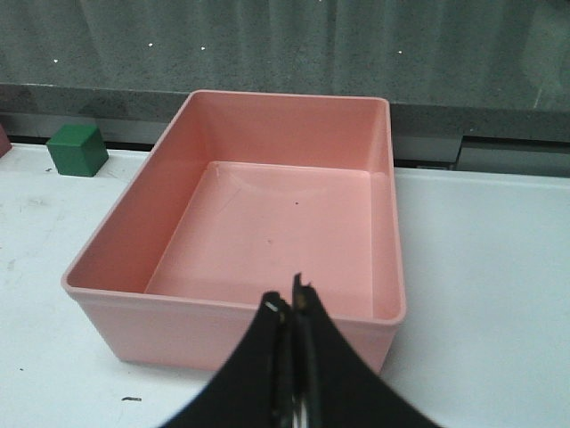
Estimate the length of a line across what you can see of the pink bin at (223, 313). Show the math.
Actual span ≈ 24.0 cm
Opposite edges: (96, 229), (398, 231)
Span in the image = √((398 - 96)² + (231 - 229)²) = 302 px
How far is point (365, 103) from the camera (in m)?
0.521
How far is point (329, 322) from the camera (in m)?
0.094
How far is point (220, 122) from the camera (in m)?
0.562
